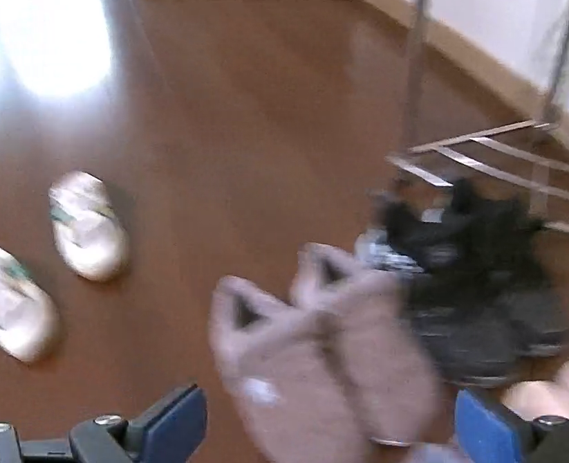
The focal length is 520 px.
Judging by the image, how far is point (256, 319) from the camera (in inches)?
23.86

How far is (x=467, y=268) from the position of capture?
621mm

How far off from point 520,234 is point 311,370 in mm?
327

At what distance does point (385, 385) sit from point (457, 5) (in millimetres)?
1014

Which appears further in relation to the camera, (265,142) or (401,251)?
(265,142)

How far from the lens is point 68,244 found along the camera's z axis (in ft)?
2.606

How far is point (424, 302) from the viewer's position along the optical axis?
63.4 centimetres

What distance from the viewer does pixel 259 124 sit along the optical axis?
1065 millimetres

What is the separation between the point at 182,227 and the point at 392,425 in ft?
1.589

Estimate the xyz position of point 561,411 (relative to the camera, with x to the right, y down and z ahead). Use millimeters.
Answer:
(355, 229, 570)

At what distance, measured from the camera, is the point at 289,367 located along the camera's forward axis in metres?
0.557

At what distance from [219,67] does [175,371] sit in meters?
0.838

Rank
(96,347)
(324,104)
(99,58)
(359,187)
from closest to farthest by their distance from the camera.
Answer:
(96,347), (359,187), (324,104), (99,58)

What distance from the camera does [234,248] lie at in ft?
2.712

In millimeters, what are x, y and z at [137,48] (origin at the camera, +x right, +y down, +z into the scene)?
(-426, -524, 1382)

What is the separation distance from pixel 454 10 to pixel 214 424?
112.2cm

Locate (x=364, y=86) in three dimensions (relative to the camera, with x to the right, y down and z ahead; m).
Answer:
(0.180, -0.342, 1.171)

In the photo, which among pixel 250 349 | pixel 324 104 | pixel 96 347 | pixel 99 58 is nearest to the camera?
pixel 250 349

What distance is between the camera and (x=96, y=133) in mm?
1087

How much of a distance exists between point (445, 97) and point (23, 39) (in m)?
1.397

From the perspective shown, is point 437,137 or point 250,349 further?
point 437,137

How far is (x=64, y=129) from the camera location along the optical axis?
43.78 inches

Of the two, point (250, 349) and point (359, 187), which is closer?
point (250, 349)
